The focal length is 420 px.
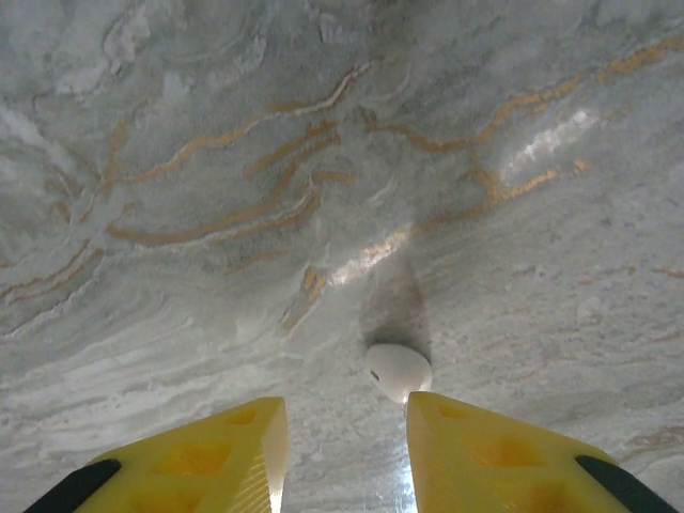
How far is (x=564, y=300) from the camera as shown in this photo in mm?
100

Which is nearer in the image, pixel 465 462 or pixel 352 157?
pixel 465 462

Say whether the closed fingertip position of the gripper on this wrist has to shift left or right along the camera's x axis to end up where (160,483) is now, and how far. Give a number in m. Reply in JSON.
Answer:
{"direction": "left", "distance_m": 0.027}

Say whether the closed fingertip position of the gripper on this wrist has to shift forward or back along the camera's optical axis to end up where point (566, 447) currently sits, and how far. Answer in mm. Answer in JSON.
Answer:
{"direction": "back", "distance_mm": 28}

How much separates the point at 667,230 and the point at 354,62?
7.3 centimetres

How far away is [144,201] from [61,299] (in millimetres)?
48

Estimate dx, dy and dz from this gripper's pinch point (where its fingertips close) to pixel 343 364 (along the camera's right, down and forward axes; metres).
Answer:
(-0.001, -0.004, 0.029)

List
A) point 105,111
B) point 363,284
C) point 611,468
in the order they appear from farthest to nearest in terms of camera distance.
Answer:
point 363,284, point 105,111, point 611,468

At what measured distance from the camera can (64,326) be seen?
123mm

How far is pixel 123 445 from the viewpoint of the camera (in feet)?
0.537

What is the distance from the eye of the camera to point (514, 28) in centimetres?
6.8

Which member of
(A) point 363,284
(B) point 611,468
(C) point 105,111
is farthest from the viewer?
(A) point 363,284

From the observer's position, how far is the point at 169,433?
2.86 inches

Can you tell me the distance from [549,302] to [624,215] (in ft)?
0.087

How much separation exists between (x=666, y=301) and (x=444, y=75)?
0.077 m

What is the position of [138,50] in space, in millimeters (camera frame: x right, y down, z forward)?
(-37, -37, 75)

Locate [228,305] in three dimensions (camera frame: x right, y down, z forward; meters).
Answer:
(-0.031, 0.013, 0.112)

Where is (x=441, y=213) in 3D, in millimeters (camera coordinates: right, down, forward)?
(21, -9, 89)

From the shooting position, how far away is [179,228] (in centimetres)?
9.8

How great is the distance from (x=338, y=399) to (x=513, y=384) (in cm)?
5.3

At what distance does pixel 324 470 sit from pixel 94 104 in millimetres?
145

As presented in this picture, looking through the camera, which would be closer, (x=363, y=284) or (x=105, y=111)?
(x=105, y=111)

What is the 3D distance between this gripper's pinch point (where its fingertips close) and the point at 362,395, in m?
0.038

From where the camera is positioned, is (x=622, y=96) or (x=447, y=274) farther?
(x=447, y=274)

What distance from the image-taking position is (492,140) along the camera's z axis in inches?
3.11

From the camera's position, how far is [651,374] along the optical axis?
113 mm

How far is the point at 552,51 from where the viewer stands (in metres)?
0.069
